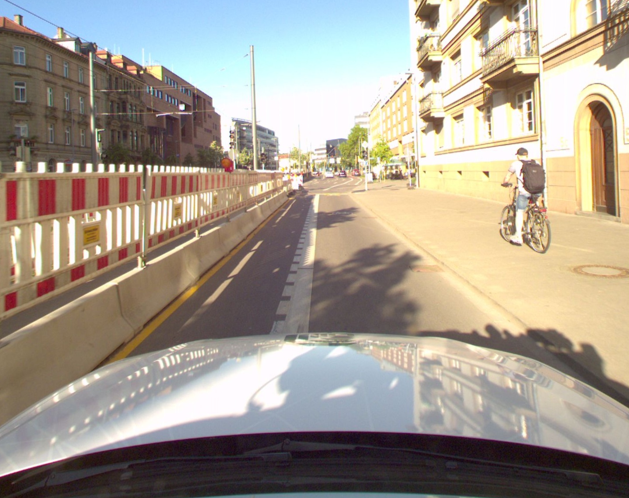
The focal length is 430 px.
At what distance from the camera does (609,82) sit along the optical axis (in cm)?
963

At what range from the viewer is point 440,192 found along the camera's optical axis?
22.4 metres

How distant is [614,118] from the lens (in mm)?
9755

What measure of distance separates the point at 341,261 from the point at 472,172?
47.7 feet

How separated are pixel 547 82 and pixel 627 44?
11.4 feet

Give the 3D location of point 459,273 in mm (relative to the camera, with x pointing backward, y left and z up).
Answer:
(-6278, -2074, -313)

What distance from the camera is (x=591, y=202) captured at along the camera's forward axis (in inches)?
451

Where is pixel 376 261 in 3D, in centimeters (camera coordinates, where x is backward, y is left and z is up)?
(-743, -105, -18)

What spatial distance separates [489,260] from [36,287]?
6037 millimetres

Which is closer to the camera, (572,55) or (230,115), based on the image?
(572,55)

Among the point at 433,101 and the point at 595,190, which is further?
the point at 433,101

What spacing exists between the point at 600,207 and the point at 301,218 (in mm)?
8351

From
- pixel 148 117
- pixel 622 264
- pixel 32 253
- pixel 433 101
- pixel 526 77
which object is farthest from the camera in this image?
pixel 148 117

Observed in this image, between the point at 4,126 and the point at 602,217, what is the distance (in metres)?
48.0

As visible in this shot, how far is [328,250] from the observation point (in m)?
8.50

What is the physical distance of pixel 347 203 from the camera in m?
20.2

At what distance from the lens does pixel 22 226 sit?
2.85 meters

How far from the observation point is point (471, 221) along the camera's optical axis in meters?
11.5

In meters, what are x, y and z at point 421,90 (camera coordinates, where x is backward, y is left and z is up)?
(-28.92, -7.58, 11.04)

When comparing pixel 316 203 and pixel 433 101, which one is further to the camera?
pixel 433 101

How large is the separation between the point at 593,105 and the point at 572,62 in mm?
1377

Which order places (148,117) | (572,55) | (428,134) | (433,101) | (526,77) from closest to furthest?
(572,55) → (526,77) → (433,101) → (428,134) → (148,117)

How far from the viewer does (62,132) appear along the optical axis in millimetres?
45804
